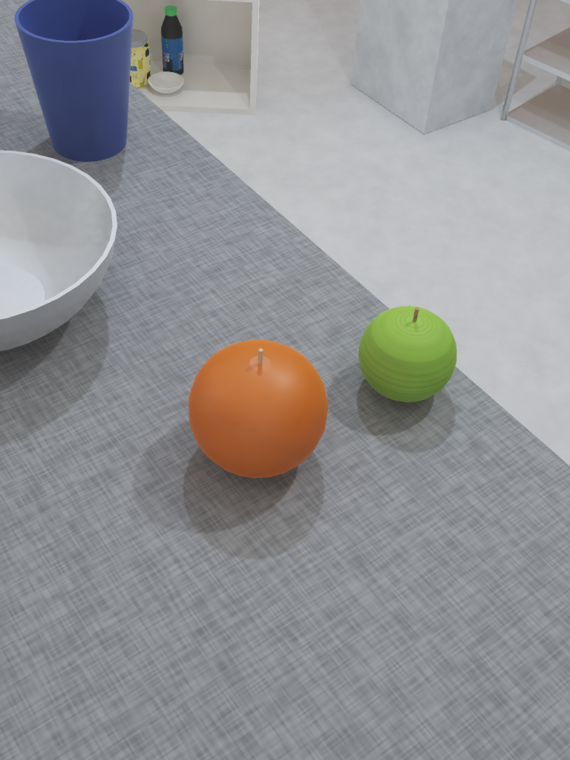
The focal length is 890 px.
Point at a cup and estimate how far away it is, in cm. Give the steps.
Pixel: (80, 72)
Opposite edges: (33, 80), (129, 80)
Apparent span = 129 - 33 = 96 px
Actual span: about 7.5 cm
Distance from the camera = focal length * actual span / apparent span = 890 * 7.5 / 96 = 69.5 cm
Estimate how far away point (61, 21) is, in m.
0.730
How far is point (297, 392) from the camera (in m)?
0.486
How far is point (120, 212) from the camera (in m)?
0.703
